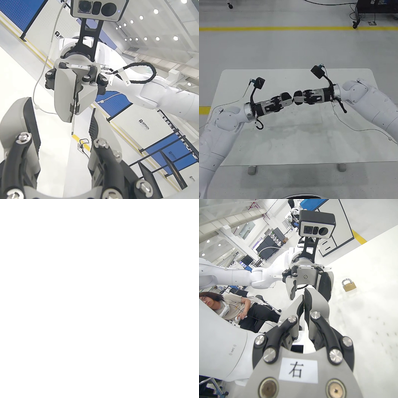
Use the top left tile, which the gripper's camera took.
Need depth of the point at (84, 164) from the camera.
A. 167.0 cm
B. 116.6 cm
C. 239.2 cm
A.
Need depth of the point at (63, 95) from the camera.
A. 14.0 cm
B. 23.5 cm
A.
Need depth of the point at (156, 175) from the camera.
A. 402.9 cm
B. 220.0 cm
A.
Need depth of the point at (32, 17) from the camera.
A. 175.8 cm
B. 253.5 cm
B.
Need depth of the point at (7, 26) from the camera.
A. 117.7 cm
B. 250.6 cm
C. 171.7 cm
B.
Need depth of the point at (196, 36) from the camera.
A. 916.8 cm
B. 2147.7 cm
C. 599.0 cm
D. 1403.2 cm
C.
